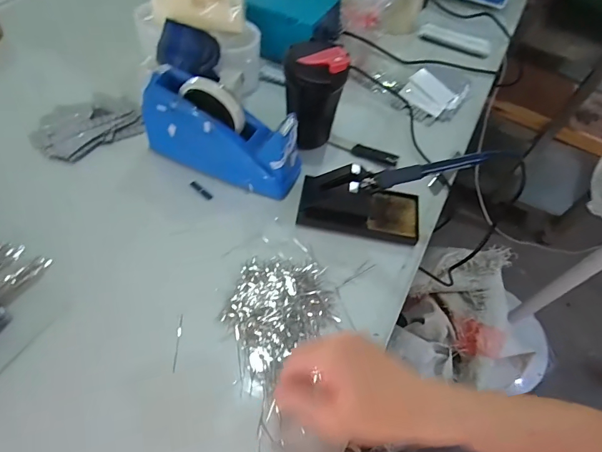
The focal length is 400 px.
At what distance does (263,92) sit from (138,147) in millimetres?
230

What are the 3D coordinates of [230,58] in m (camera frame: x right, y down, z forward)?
(-0.104, -0.247, 0.590)

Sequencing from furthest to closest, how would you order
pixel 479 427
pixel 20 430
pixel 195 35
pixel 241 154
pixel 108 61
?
pixel 108 61 > pixel 195 35 > pixel 241 154 > pixel 20 430 > pixel 479 427

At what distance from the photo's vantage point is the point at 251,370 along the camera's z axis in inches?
16.43

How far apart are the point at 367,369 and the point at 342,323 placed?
0.481ft

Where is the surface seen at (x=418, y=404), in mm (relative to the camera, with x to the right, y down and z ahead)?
(89, 136, 305)

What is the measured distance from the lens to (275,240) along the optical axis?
50.5 cm

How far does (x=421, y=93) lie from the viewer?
0.684 m

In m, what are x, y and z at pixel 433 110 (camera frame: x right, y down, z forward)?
(0.223, -0.195, 0.671)

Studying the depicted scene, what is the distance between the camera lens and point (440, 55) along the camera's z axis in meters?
0.801

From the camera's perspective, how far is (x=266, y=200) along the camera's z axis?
54.9cm

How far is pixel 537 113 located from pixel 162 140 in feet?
3.861

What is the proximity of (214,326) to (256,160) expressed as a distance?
0.217 metres

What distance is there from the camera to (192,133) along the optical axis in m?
0.519

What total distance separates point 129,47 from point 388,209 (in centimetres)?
52.2

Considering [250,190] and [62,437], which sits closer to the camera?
[62,437]

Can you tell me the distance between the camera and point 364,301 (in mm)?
476

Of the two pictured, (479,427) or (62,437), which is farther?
(62,437)

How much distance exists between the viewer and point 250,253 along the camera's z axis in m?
0.491

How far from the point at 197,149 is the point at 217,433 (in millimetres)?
339

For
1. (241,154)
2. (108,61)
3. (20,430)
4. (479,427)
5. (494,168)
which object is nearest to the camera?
(479,427)

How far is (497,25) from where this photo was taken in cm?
82.1

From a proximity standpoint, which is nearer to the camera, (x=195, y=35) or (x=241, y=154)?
(x=241, y=154)
